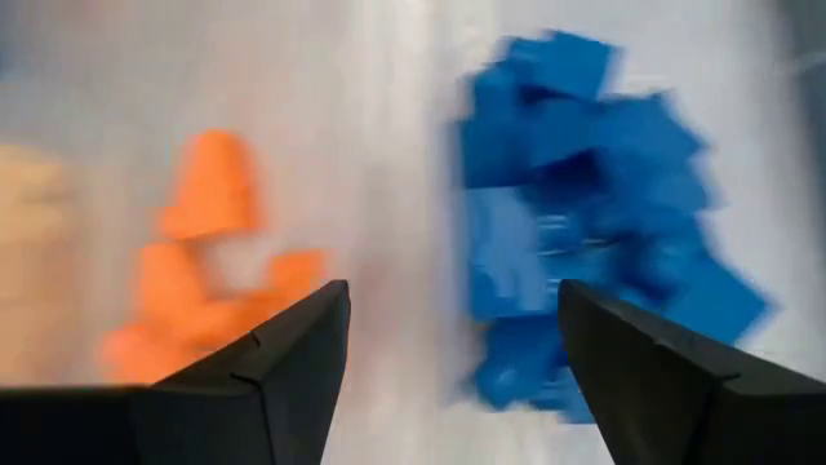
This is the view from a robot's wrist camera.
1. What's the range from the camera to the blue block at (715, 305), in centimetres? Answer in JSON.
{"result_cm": 20.3}
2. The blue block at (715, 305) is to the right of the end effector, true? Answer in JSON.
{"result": true}
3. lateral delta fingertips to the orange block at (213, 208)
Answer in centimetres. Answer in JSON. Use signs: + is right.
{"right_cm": -13.2}
